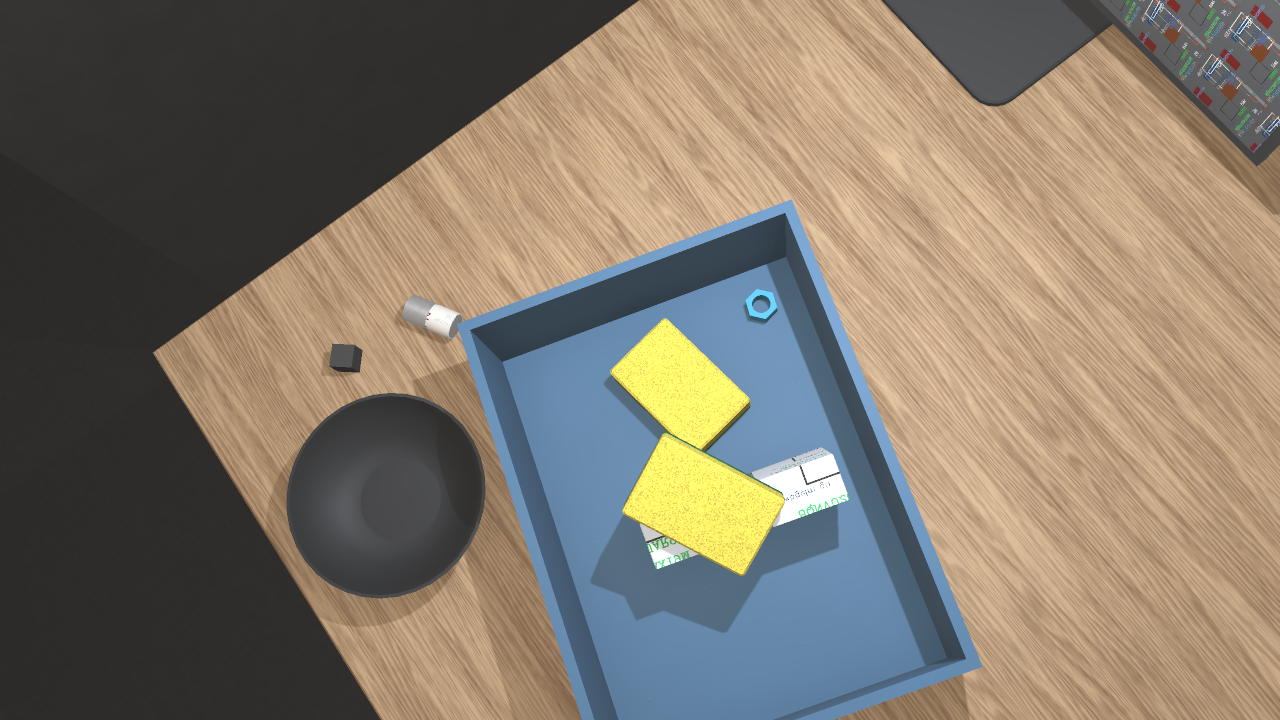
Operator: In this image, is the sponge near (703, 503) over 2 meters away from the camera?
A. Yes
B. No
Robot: B
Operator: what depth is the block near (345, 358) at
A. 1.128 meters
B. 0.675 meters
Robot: A
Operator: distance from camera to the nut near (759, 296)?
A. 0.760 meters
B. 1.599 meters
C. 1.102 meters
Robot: C
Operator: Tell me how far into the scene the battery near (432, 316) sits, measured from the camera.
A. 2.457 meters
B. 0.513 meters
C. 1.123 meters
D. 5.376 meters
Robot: C
